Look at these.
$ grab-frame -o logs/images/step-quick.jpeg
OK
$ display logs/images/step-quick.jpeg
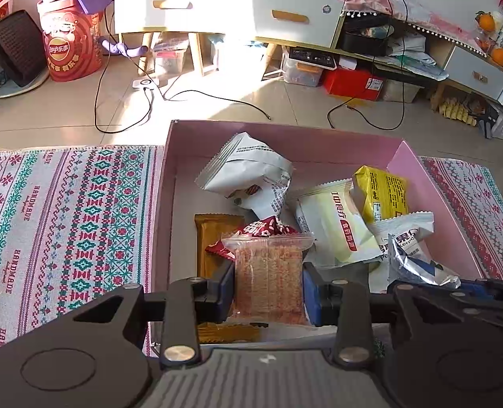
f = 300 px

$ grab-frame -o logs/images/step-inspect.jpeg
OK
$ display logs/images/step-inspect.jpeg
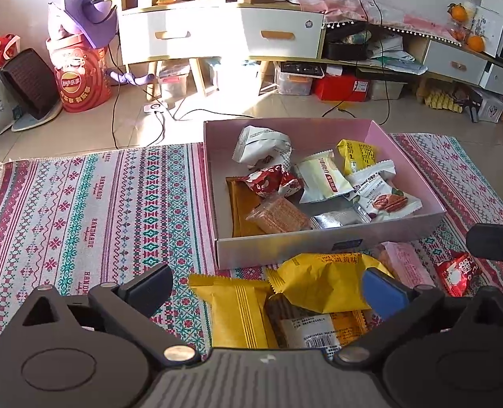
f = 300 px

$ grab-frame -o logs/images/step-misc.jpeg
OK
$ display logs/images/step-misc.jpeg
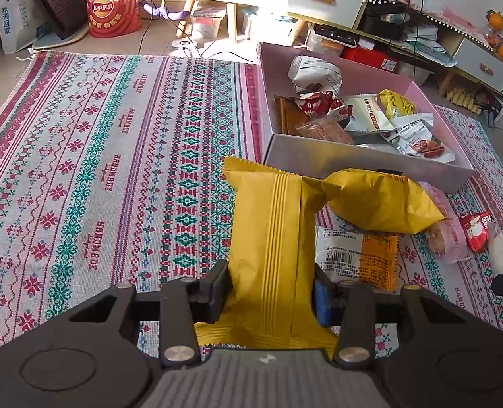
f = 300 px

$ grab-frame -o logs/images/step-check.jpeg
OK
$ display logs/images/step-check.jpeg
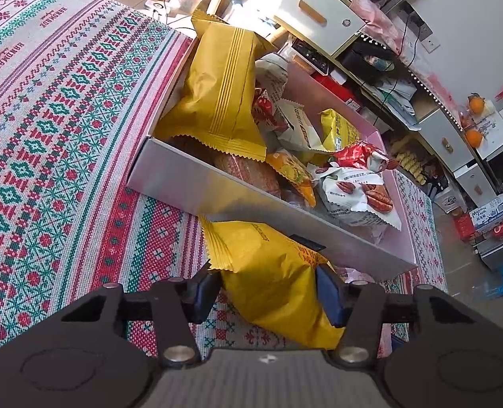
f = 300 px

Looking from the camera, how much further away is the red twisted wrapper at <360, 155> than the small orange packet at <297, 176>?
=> Roughly 4.5 centimetres farther from the camera.
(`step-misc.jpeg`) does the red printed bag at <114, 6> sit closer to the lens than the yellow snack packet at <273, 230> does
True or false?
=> False
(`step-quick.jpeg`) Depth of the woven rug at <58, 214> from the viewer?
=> I'd say 22.2 centimetres.
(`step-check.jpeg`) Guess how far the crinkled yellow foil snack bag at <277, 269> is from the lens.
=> Somewhere near 12.7 centimetres.
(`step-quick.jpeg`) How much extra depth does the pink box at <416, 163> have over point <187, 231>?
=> 4.5 centimetres, approximately.
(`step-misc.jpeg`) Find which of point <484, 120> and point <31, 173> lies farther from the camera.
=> Point <484, 120> lies farther out.
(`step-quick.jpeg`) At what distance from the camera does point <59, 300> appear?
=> It's about 17.8 centimetres away.
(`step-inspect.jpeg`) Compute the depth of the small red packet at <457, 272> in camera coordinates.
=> The small red packet at <457, 272> sits about 24.5 centimetres away.
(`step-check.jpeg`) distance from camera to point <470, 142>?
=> Roughly 129.4 centimetres from the viewpoint.
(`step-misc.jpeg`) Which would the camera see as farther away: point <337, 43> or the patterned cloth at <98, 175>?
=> Point <337, 43> is more distant.
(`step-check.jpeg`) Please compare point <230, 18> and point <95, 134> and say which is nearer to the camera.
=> Closer: point <95, 134>
